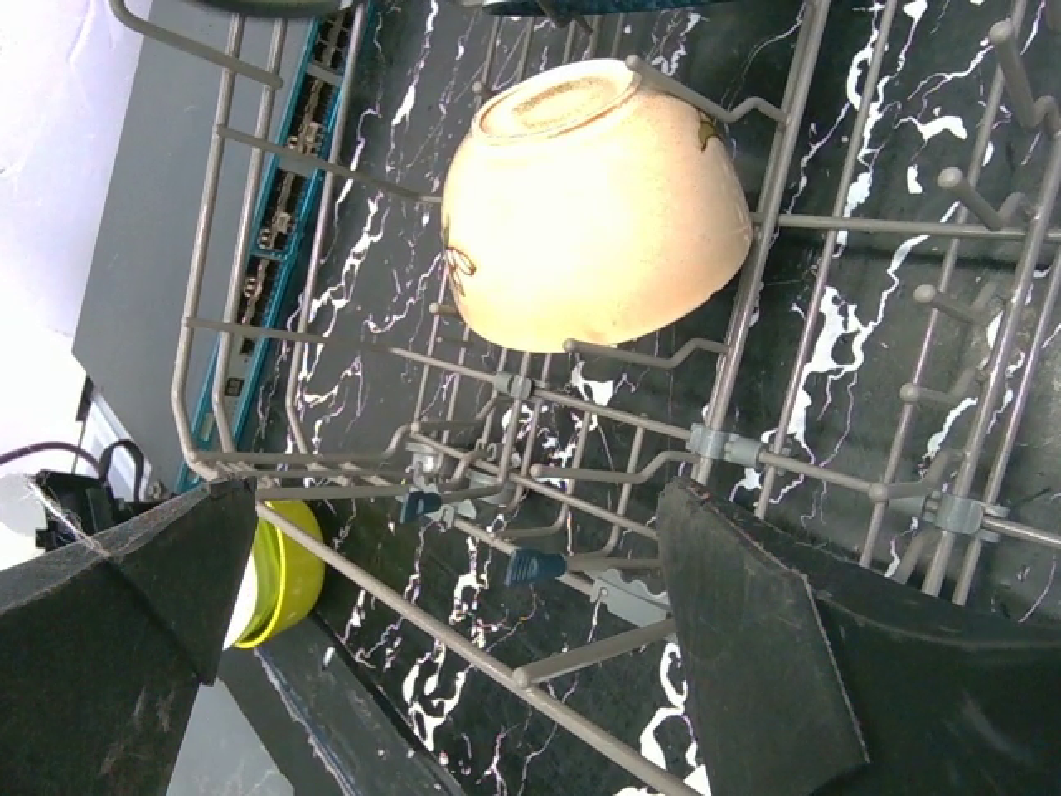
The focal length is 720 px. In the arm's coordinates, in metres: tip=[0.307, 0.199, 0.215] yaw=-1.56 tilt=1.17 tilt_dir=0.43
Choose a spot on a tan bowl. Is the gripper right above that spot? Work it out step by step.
Tan bowl: at (597, 219)
Going straight down, the gripper lands at: (798, 491)
Error right in the image ≈ -0.011 m
Error up in the image ≈ 0.083 m
Image right, in the arm's axes = (cos(yaw), sin(yaw)) = (cos(-1.56), sin(-1.56)) = (0.011, -1.000)
Image up, in the arm's axes = (-sin(yaw), cos(yaw)) = (1.000, 0.011)
Move = error right × image right + error up × image up = -0.011 × (0.011, -1.000) + 0.083 × (1.000, 0.011) = (0.083, 0.012) m
New position = tip + move = (0.307, 0.199) + (0.083, 0.012) = (0.390, 0.211) m
Distance to move = √(0.083² + 0.012²) = 0.084 m
Lined up (within 0.02 m)? 0.084 ≥ 0.02, so no
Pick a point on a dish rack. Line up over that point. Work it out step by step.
Dish rack: at (460, 460)
Going straight down, the gripper lands at: (798, 491)
Error right in the image ≈ -0.185 m
Error up in the image ≈ 0.020 m
Image right, in the arm's axes = (cos(yaw), sin(yaw)) = (cos(-1.56), sin(-1.56)) = (0.011, -1.000)
Image up, in the arm's axes = (-sin(yaw), cos(yaw)) = (1.000, 0.011)
Move = error right × image right + error up × image up = -0.185 × (0.011, -1.000) + 0.020 × (1.000, 0.011) = (0.018, 0.185) m
New position = tip + move = (0.307, 0.199) + (0.018, 0.185) = (0.325, 0.384) m
Distance to move = √(0.018² + 0.185²) = 0.186 m
Lined up to begin with (within 0.02 m)? 0.186 ≥ 0.02, so no
